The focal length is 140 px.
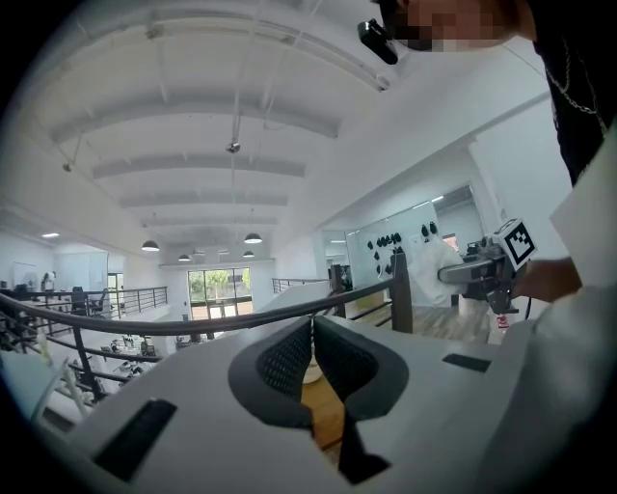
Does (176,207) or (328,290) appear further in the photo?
(176,207)

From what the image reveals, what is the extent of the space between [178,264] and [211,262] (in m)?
1.830

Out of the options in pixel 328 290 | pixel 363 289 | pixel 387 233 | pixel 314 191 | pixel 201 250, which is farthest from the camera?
pixel 201 250

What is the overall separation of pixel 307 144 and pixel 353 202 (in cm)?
173.8

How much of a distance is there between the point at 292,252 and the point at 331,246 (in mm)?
1383

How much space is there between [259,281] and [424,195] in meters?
7.118

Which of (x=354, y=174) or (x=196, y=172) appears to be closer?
(x=354, y=174)

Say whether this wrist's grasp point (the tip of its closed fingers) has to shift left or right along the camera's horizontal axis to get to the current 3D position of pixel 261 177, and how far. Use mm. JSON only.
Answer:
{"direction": "left", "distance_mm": 1280}

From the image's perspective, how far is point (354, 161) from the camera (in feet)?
6.961

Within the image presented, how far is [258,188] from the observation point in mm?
4142

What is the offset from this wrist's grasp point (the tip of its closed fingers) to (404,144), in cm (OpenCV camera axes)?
(113.7, -127.4, 125.0)

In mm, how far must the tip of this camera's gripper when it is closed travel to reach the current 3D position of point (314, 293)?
2597

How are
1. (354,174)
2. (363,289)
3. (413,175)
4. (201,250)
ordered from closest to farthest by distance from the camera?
(363,289), (413,175), (354,174), (201,250)

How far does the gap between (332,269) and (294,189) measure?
282.7cm

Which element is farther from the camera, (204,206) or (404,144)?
(204,206)

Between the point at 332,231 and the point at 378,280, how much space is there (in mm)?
2114

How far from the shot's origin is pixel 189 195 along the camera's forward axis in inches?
140.54

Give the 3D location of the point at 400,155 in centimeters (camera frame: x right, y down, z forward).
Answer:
(110.6, -108.9, 143.3)

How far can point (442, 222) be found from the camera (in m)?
3.761

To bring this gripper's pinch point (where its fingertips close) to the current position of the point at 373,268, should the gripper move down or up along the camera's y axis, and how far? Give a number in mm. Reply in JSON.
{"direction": "down", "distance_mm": 662}

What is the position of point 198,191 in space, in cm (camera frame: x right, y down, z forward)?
(-322.1, -157.0, 349.1)

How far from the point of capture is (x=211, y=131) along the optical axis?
1955 mm

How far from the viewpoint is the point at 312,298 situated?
2.518 m

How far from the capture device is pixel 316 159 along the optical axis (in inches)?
122.57

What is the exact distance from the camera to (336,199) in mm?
2568

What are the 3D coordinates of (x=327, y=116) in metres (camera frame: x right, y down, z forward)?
(0.320, -2.290, 2.071)

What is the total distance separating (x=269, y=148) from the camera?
273.6 cm
